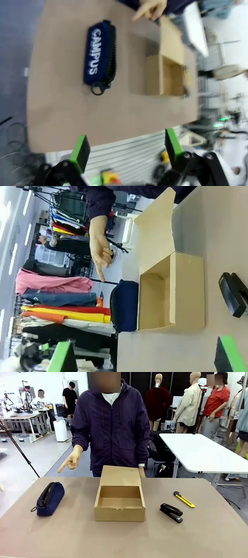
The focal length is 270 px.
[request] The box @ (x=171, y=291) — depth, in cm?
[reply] 62.5
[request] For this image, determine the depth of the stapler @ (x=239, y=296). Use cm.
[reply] 46.9
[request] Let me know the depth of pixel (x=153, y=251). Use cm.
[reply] 78.1
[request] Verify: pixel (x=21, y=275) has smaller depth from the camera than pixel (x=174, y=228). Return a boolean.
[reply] false
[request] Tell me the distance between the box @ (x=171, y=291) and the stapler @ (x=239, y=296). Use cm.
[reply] 18.7
